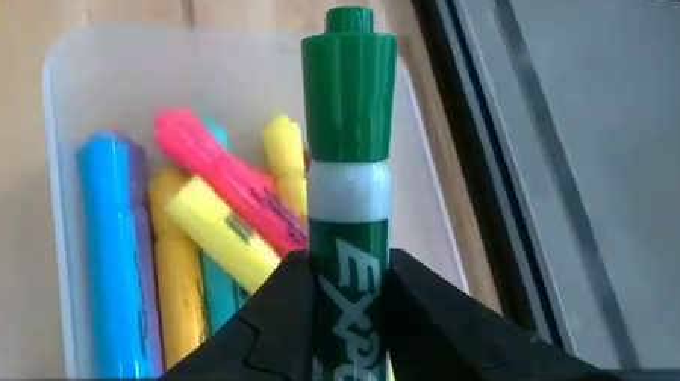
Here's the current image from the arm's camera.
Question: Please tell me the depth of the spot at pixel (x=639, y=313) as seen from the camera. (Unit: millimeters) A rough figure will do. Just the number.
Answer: 1586

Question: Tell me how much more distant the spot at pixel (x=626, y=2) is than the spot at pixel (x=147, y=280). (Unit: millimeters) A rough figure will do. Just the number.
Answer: 1923

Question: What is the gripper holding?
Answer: A green Expo marker

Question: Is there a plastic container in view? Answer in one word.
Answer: Yes

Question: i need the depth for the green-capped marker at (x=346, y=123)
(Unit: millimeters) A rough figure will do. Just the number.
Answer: 86

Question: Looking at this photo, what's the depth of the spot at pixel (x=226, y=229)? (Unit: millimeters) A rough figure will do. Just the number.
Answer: 176

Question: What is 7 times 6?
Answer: It is 42

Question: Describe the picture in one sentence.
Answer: A black gripper holds a green Expo marker above a clear plastic bin of colorful highlighters on a wooden surface.

